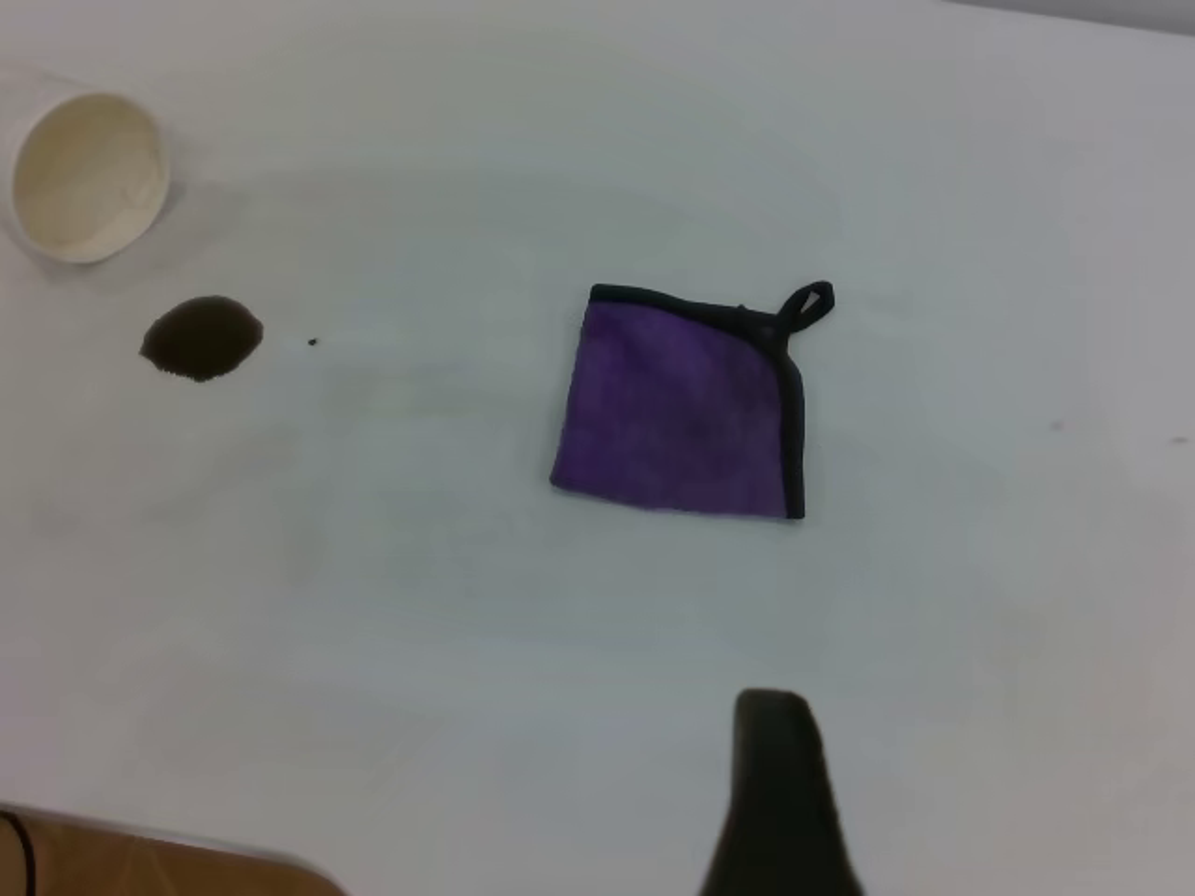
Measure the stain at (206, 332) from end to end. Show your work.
Physical size ~ 5.0 cm
Opposite edges: (168, 372), (236, 303)
Size in pixels = sqrt((236 - 168)**2 + (372 - 303)**2) = 97 px
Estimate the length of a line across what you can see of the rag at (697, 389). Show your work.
Physical size ~ 11.4 cm
Opposite edges: (571, 370), (804, 405)
Size in pixels = sqrt((804 - 571)**2 + (405 - 370)**2) = 236 px
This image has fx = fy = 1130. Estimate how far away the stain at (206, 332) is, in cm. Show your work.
Depth = focal length * physical size / size in pixels = 1130 * 5.0 / 97 = 58.2 cm
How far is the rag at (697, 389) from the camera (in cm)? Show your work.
Depth = focal length * physical size / size in pixels = 1130 * 11.4 / 236 = 54.6 cm
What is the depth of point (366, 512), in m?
0.526
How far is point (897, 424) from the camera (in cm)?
55.5
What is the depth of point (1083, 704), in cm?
48.6
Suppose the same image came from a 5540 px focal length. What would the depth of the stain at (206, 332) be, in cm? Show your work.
Depth = focal length * physical size / size in pixels = 5540 * 5.0 / 97 = 285.6 cm
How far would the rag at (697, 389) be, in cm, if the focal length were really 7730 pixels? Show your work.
Depth = focal length * physical size / size in pixels = 7730 * 11.4 / 236 = 373.4 cm
